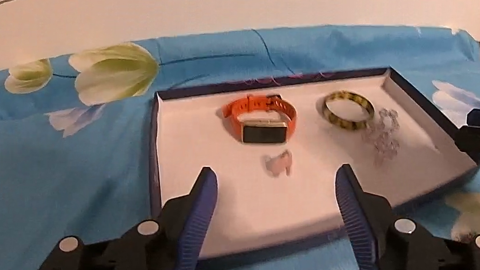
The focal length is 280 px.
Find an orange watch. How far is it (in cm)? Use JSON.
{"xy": [249, 129], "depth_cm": 25.9}
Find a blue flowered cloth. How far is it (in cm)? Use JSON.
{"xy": [54, 161], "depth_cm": 21.4}
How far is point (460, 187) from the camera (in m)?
0.232
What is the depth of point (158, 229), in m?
0.073
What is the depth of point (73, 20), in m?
0.291
